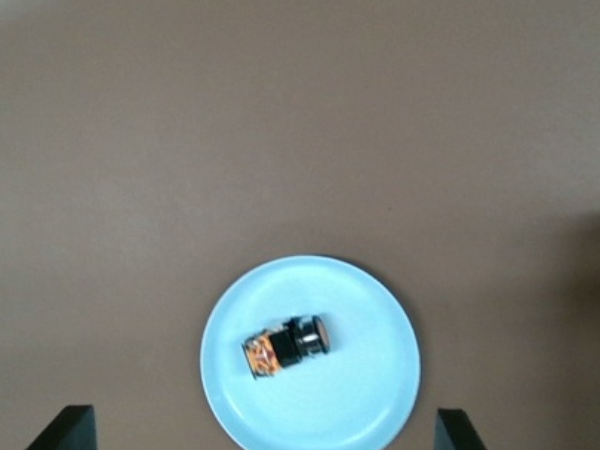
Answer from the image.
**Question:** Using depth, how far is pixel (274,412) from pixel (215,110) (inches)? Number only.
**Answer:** 10.6

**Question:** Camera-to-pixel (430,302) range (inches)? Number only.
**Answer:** 19.3

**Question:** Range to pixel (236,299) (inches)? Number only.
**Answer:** 19.5

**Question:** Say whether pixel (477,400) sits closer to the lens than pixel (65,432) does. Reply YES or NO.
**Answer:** NO

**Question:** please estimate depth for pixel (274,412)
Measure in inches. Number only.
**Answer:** 19.7

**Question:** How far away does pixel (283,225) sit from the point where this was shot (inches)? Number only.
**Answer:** 19.7

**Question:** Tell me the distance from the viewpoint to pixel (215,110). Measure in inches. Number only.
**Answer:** 19.8

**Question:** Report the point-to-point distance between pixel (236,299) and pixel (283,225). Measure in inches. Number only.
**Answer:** 3.0

